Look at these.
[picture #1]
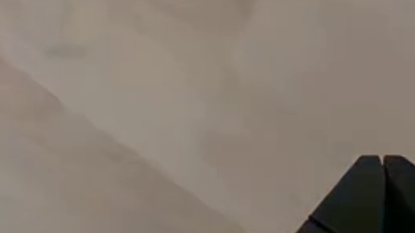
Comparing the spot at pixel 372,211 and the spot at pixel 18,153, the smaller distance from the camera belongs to the spot at pixel 372,211.
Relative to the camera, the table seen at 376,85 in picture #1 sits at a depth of 17.8 cm.
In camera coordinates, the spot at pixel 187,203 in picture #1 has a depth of 20.2 cm.
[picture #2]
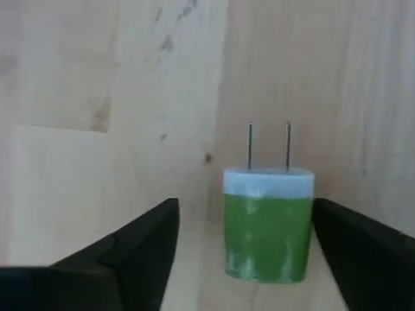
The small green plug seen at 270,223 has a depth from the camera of 8.3 cm.
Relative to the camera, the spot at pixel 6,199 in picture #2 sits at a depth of 13.2 cm.
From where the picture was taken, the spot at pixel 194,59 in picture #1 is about 19.2 cm away.
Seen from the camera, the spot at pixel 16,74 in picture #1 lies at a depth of 20.8 cm.
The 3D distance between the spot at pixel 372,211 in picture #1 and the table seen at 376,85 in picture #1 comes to 11.2 cm.
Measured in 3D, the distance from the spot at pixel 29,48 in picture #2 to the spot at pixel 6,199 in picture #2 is 6.9 cm.
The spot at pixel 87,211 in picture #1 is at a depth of 21.1 cm.
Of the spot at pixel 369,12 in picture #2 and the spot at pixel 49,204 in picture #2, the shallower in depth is the spot at pixel 369,12 in picture #2.
